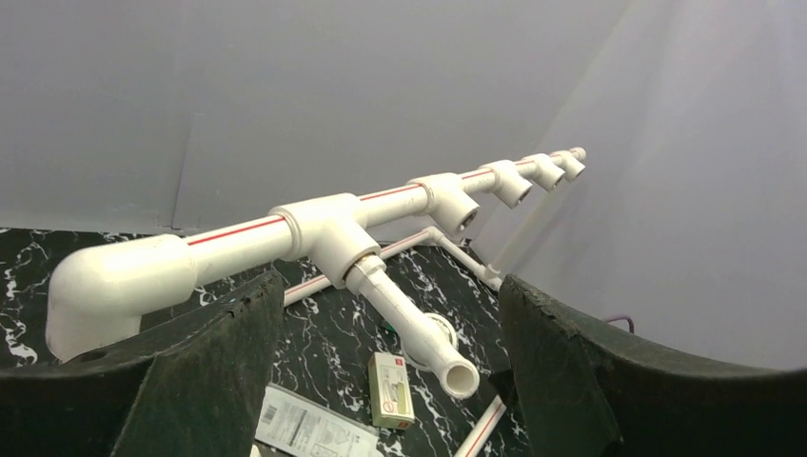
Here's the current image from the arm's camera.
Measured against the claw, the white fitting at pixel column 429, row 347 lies right.
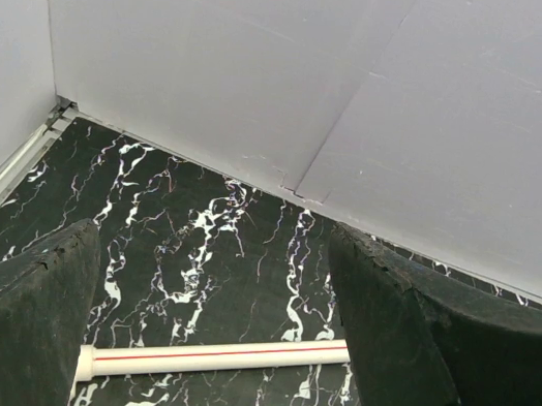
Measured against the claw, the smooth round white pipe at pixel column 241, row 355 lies right.
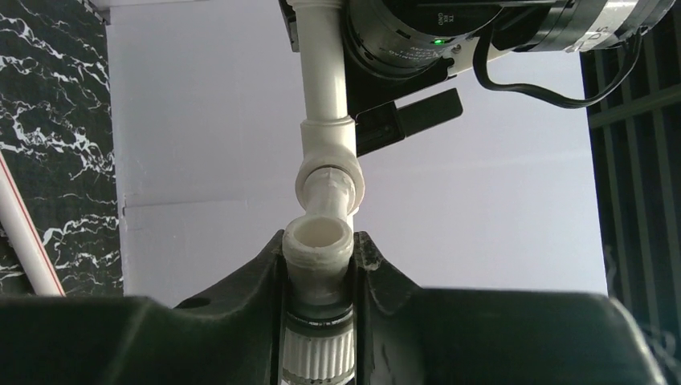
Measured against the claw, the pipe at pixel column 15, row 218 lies left.
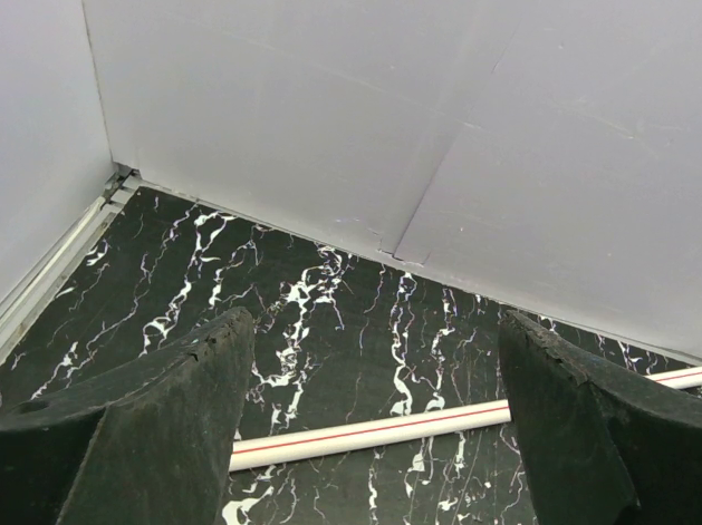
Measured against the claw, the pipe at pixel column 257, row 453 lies left.
